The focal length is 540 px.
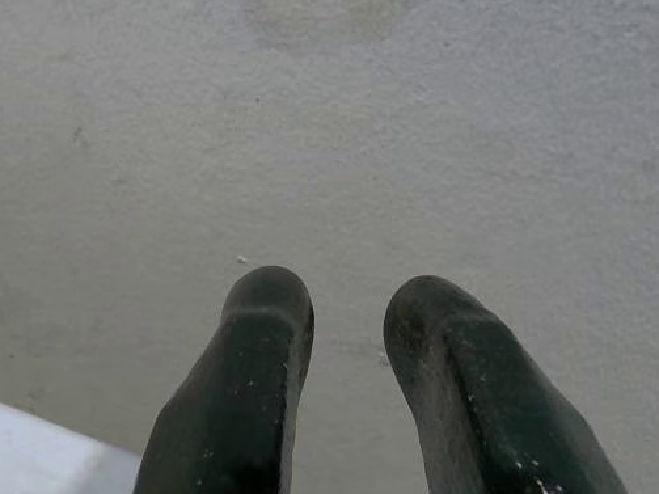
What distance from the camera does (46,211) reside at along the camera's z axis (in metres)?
0.309

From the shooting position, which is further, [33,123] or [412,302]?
[33,123]

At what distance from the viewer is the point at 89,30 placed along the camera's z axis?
24.5 cm

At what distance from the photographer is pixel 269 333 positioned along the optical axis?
0.072 m

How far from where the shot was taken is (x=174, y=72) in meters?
0.244

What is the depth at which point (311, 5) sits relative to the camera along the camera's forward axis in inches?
8.40

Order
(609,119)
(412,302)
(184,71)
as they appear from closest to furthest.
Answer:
(412,302) < (609,119) < (184,71)

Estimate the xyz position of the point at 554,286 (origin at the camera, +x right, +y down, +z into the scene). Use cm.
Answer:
(9.5, 1.7, 22.7)

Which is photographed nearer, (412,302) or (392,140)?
(412,302)

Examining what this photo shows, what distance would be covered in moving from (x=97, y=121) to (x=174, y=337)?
0.452ft

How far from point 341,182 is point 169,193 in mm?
95

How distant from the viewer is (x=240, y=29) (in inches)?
8.89

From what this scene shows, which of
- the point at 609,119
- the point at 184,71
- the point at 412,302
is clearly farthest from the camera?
the point at 184,71

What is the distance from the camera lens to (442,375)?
75 millimetres

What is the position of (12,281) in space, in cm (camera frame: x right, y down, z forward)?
(-21.3, 2.3, 34.9)

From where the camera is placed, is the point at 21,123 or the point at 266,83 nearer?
the point at 266,83

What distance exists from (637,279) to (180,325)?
24.3 cm

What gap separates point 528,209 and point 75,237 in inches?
9.89

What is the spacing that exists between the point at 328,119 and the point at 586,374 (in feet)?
0.515

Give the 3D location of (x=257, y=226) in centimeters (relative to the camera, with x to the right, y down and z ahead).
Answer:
(-3.7, -1.1, 27.0)

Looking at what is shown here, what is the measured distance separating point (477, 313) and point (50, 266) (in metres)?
0.319

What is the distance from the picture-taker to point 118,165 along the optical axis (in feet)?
0.917

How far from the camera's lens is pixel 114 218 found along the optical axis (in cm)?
29.8
